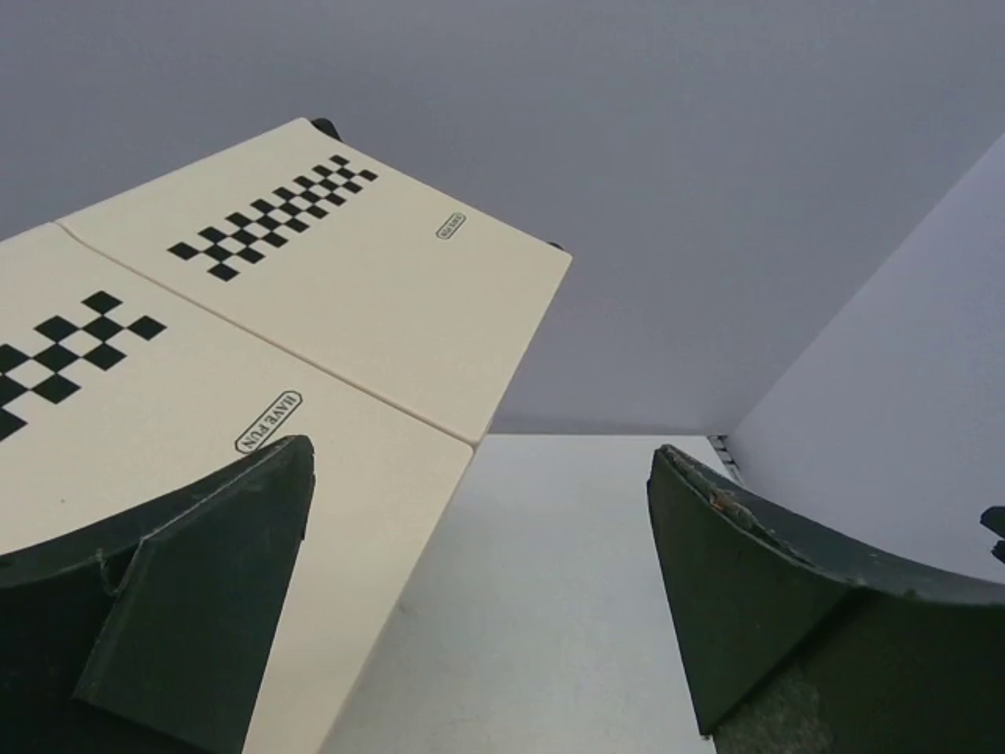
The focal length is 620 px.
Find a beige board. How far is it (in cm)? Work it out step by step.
Pixel: (405, 291)
Endpoints: (173, 173), (523, 351)
Size in the image = √((523 - 173)² + (351 - 173)²) = 393 px
True size ≈ 24.1 cm
Distance from the camera = focal length · true size / size in the image = 620 · 24.1 / 393 = 38.0 cm
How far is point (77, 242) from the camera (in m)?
0.309
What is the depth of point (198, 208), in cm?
36.3
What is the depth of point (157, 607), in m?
0.083
